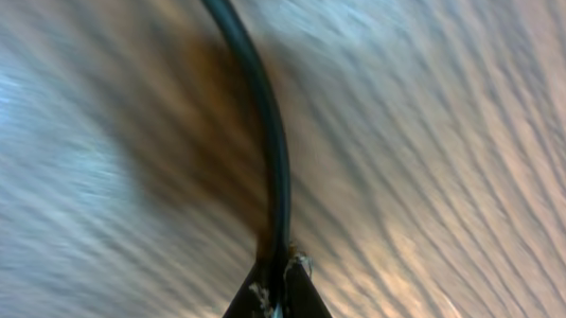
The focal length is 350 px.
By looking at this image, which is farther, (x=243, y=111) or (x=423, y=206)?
(x=423, y=206)

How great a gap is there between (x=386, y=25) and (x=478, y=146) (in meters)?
0.043

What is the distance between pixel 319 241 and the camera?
0.311 feet

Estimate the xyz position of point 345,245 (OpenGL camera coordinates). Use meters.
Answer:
(0.018, -0.024, -0.098)

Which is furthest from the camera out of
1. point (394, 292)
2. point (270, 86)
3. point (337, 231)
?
point (394, 292)

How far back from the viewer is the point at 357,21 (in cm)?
6.4

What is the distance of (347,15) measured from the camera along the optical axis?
0.063 meters

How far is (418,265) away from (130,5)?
0.105m

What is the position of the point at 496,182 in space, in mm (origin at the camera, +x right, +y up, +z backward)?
(60, -7, -96)

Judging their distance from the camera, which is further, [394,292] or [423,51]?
[394,292]

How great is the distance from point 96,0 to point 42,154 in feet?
0.105

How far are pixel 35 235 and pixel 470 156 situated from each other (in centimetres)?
10.6

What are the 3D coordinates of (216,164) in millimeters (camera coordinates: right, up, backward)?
(-14, -1, -75)

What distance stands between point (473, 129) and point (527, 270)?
7.6 centimetres

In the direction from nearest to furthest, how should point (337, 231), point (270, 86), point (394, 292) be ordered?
point (270, 86), point (337, 231), point (394, 292)

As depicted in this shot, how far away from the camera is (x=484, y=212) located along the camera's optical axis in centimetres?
10.2

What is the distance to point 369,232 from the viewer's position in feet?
0.318

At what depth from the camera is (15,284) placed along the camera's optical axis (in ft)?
0.271

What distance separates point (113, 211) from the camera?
0.077 m

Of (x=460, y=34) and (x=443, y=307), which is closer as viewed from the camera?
(x=460, y=34)

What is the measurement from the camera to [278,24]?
62mm

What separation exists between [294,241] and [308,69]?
0.154 feet

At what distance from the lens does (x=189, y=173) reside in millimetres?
75
